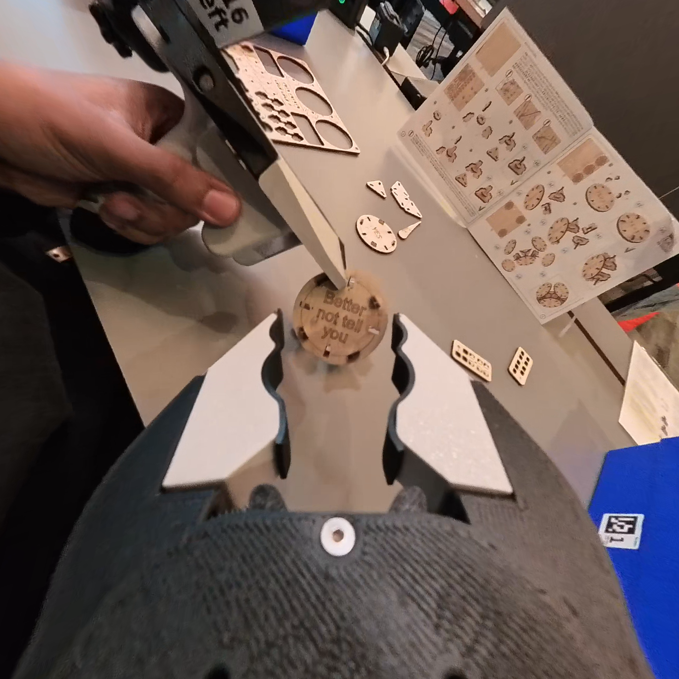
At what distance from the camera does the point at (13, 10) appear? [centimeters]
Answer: 22.9 cm
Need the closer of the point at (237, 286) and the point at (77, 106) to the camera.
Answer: the point at (77, 106)
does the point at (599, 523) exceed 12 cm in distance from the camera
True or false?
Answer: true
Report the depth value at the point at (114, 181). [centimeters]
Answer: 14.9 cm
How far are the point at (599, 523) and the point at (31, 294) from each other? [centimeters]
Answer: 44.4 cm
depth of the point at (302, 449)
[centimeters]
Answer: 18.7 cm
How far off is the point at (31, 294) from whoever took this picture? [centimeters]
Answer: 12.7 cm
